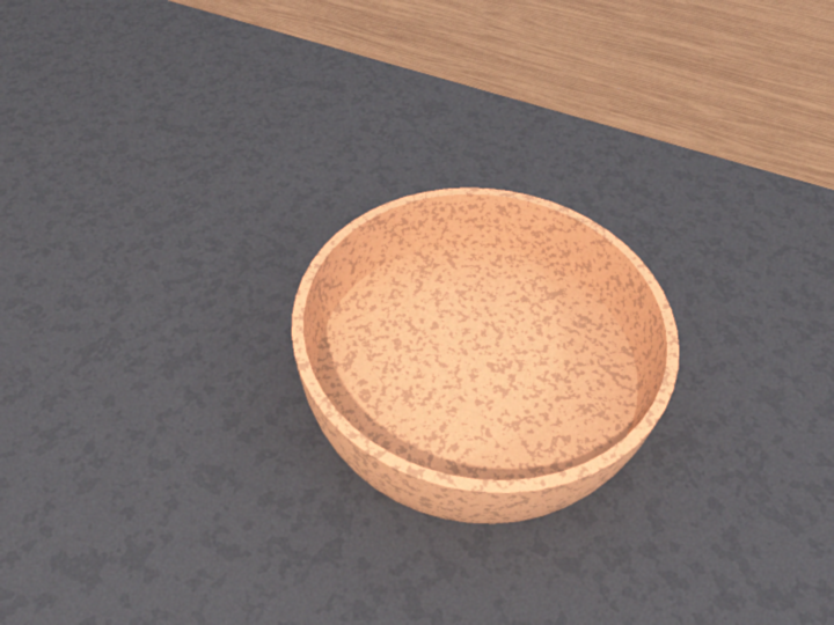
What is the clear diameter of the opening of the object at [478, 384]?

roughly 14.0 cm

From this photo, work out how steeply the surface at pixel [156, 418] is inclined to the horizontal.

roughly 0°

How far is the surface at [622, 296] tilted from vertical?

roughly 5°

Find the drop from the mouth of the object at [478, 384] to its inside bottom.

roughly 3.0 cm

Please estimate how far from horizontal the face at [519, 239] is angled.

roughly 82°

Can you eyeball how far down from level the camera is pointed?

roughly 51°

